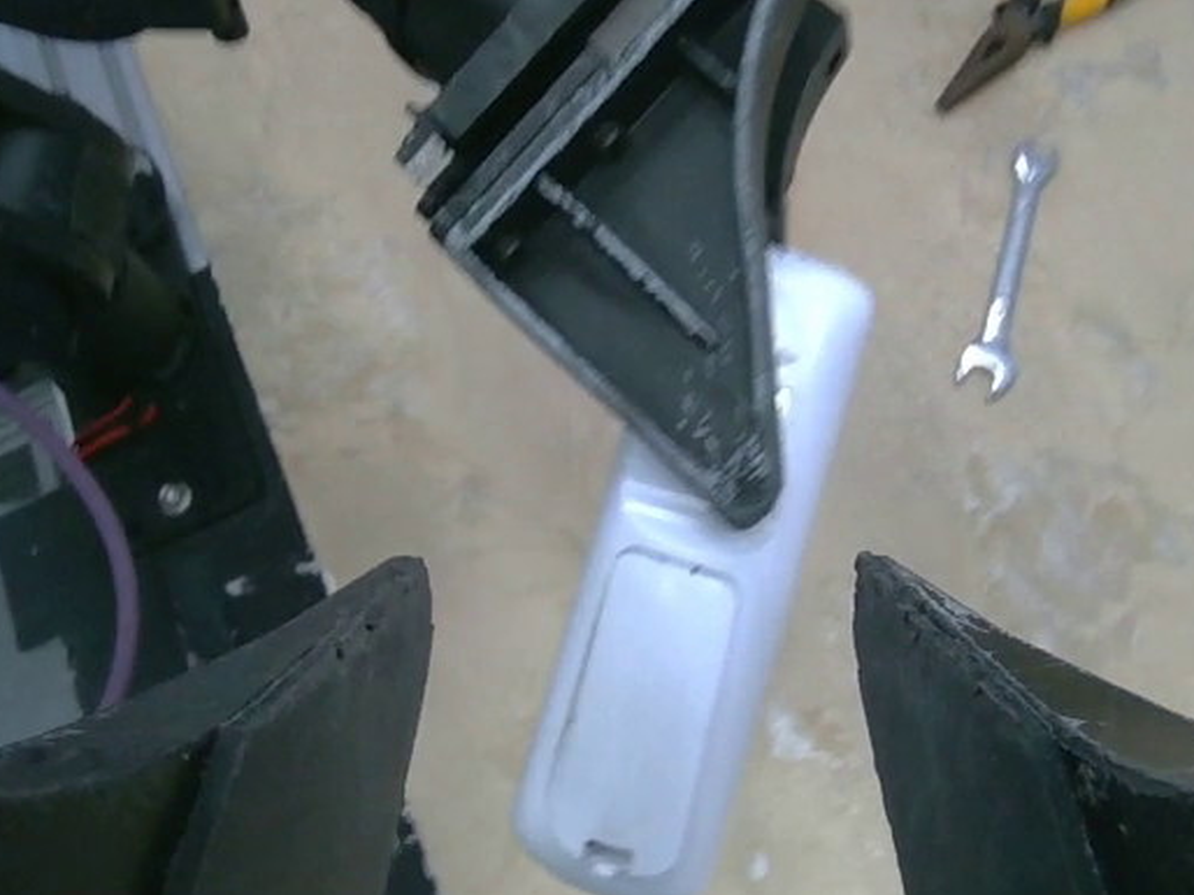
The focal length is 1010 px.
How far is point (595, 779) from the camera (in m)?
0.205
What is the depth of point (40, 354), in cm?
38.5
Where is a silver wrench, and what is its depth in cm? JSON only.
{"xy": [1034, 161], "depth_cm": 47.5}
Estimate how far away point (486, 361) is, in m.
0.456
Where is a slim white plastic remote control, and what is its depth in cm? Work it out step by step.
Position in the image: (644, 742)
Endpoints: (595, 543), (790, 602)
Apparent size = sqrt((790 - 595)**2 + (602 - 543)**2) = 204 px
Real size ~ 4.3 cm
Depth = focal length * real size / apparent size = 1010 * 4.3 / 204 = 21.3 cm
